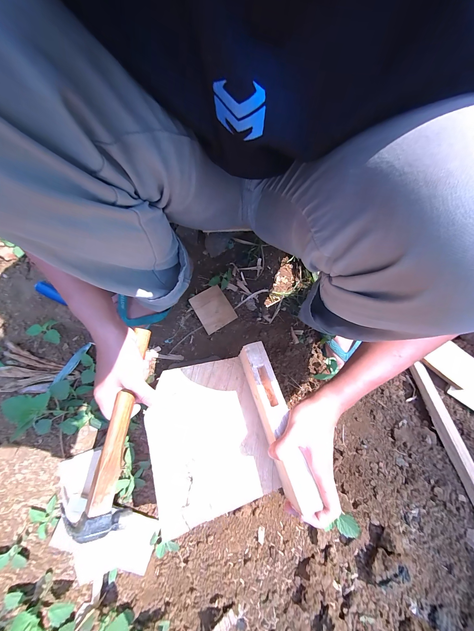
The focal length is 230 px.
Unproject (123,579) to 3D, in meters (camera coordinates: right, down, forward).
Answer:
(-0.200, 0.465, 0.412)

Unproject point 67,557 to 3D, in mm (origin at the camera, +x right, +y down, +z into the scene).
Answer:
(-292, 417, 404)

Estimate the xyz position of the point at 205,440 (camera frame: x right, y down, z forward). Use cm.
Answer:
(-4.7, 18.9, 35.4)

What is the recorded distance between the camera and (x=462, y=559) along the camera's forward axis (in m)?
0.373

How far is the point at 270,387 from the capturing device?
1.135ft

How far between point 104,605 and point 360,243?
66.7 cm

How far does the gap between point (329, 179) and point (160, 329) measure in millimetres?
456

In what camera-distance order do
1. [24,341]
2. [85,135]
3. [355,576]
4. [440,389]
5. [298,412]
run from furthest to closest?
[440,389], [24,341], [355,576], [298,412], [85,135]

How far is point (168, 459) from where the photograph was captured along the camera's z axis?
335mm

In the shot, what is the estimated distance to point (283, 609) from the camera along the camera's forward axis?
342 mm

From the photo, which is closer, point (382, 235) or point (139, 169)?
point (382, 235)

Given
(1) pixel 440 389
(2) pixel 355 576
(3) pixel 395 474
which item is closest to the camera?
(2) pixel 355 576

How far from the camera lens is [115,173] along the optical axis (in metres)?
0.161

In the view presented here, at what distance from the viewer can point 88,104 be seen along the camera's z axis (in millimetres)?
131

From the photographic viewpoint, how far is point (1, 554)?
1.161ft

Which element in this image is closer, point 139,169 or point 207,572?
point 139,169

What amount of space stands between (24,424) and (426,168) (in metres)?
0.549

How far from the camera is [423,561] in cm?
36.3

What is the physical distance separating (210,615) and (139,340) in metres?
0.423

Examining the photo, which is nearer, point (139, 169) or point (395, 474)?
point (139, 169)

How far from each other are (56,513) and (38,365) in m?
0.254

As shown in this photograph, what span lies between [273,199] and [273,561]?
0.543 meters

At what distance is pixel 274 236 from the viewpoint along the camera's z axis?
1.253ft
